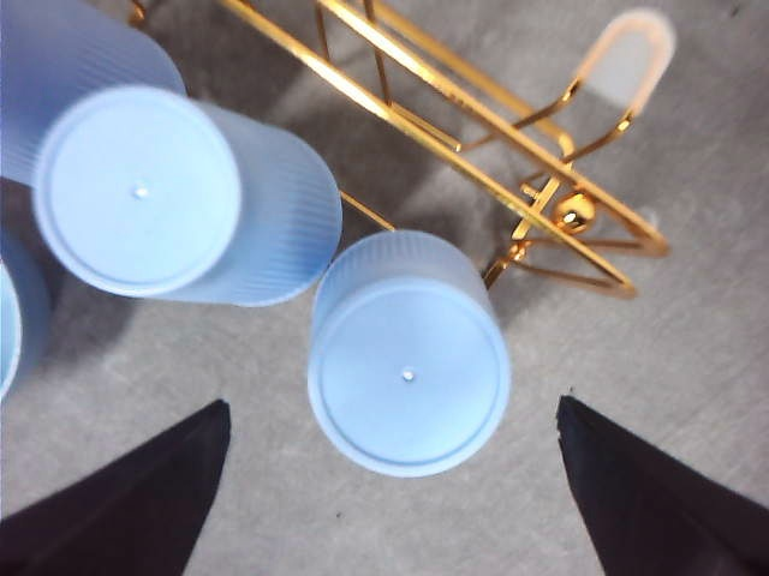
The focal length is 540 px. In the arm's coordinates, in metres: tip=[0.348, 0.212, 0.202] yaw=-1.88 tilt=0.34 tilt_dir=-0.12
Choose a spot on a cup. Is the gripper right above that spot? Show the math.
Cup: at (410, 366)
Where the gripper would land: (403, 389)
Gap right in the picture ≈ 0.002 m
Gap up in the picture ≈ 0.007 m
Picture right, in the arm's axes = (cos(yaw), sin(yaw)) = (cos(-1.88), sin(-1.88)) = (-0.304, -0.953)
Picture up, in the arm's axes = (-sin(yaw), cos(yaw)) = (0.953, -0.304)
Move = gap right × picture right + gap up × picture up = 0.002 × (-0.304, -0.953) + 0.007 × (0.953, -0.304) = (0.006, -0.004) m
Goal = tip + move = (0.348, 0.212) + (0.006, -0.004) = (0.354, 0.208) m
Length of the move = √(0.006² + (-0.004)²) = 0.007 m
Lined up (within 0.02 m)? 0.007 < 0.02, so yes
